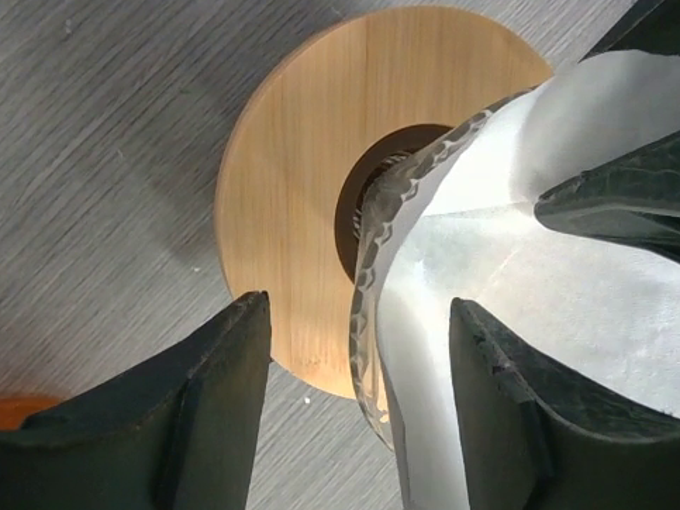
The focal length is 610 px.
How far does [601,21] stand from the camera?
29.1 centimetres

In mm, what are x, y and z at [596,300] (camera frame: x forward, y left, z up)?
(155, -66, -12)

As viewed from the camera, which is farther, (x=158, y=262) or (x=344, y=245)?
(x=158, y=262)

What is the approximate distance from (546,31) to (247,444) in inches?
9.65

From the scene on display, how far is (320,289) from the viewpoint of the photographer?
0.175 meters

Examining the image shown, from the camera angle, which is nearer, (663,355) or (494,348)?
(494,348)

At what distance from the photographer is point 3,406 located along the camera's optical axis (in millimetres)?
247

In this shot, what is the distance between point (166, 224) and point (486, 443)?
182 millimetres

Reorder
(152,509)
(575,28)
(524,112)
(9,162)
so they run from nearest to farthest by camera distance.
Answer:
(152,509)
(524,112)
(9,162)
(575,28)

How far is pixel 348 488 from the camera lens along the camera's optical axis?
12.75 inches

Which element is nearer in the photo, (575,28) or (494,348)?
(494,348)

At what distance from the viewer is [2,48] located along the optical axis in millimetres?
212

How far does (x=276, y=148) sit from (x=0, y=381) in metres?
0.166

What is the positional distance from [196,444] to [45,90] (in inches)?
7.12

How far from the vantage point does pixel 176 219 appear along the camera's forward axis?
251 millimetres

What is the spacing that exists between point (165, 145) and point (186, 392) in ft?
0.564

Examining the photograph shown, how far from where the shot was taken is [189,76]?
23.6 cm

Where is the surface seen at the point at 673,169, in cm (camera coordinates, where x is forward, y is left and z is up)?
(10.3, -5.9, 1.5)

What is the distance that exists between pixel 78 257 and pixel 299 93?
5.23 inches

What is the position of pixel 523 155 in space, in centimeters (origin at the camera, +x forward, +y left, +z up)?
(13.7, -4.2, 2.3)

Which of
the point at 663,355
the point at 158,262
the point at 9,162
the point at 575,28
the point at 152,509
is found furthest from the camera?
the point at 575,28

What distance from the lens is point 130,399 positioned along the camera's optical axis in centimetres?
8.4

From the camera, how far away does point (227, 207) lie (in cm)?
15.9
